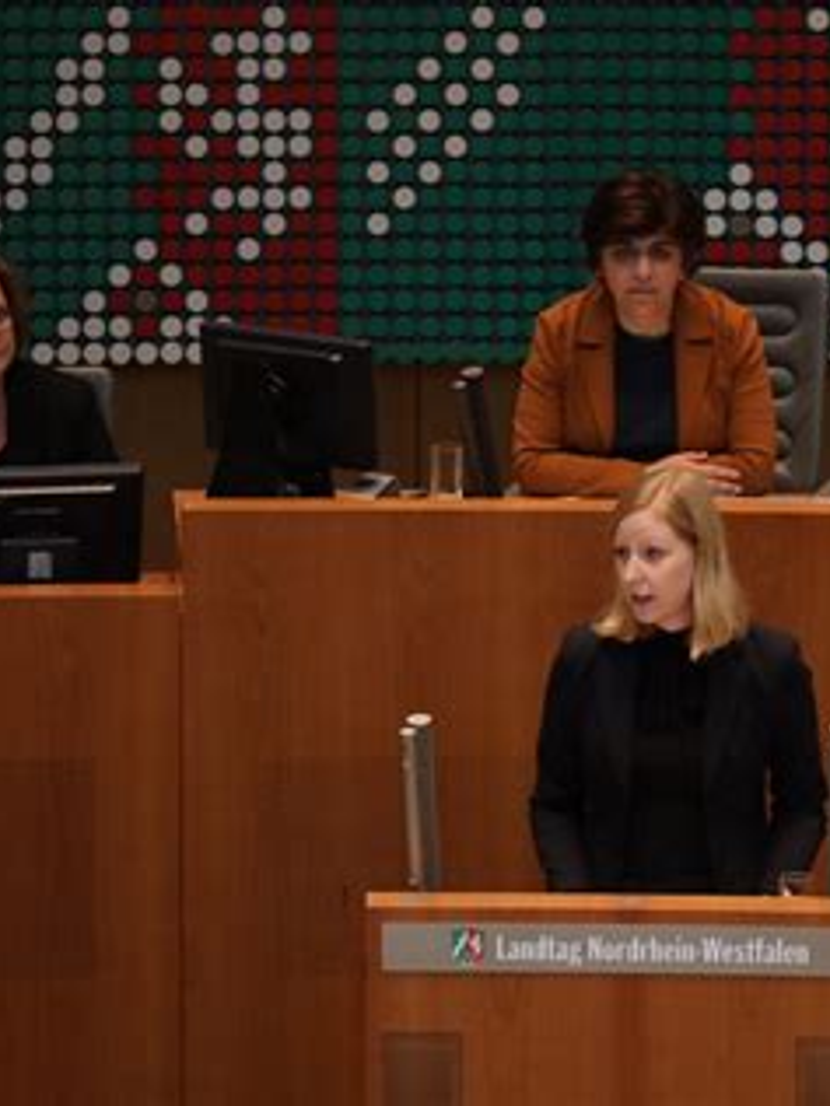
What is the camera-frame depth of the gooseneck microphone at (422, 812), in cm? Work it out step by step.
Opposite edges: (416, 712), (426, 891)
True span across the view ≈ 26.6 cm
Apparent span = √((426 − 416)² + (891 − 712)²) = 179 px
Focal length ≈ 6990 px
Distance = focal length × true span / apparent span = 6990 × 26.6 / 179 = 1038.7 cm
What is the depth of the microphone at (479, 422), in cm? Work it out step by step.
Opposite edges: (466, 365), (490, 496)
True span across the view ≈ 27.0 cm
Apparent span = √((490 − 466)² + (496 − 365)²) = 133 px
Distance = focal length × true span / apparent span = 6990 × 27.0 / 133 = 1419.0 cm
